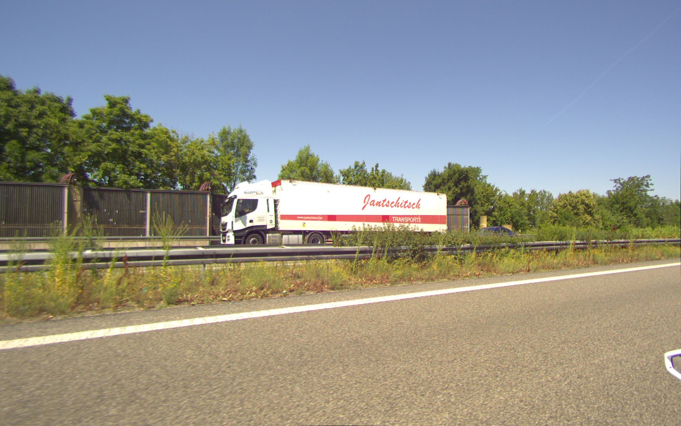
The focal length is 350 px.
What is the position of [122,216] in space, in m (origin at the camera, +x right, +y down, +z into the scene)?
(-15.17, 0.06, 23.97)

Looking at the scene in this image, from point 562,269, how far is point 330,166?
24.3 meters

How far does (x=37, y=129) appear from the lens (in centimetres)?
2198

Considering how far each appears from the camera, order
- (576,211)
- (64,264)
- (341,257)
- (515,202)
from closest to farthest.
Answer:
(64,264) < (341,257) < (515,202) < (576,211)

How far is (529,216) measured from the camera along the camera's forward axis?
5521cm

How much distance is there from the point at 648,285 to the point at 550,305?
14.3ft

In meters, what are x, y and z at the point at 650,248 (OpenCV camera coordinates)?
(14.39, 1.47, 16.36)

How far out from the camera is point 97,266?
6.35m

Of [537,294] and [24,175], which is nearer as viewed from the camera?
[537,294]

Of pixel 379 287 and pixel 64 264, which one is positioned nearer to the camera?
pixel 64 264

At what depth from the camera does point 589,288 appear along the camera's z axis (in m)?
7.96

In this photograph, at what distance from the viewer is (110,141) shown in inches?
977

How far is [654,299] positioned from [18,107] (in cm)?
3159

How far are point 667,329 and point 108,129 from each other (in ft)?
100

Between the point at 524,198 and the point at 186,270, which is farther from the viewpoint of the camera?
the point at 524,198

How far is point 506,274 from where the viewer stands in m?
9.46

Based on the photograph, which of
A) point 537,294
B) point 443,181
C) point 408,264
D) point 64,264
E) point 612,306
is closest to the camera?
point 64,264

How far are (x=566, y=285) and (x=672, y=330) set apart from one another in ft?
10.5

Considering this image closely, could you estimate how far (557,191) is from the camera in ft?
204

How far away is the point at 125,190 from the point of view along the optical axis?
946 inches

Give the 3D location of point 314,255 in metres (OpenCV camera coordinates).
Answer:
(-0.71, 0.92, 8.48)

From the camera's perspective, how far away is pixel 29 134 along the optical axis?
72.7 ft

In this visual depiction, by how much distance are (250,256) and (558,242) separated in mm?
11930
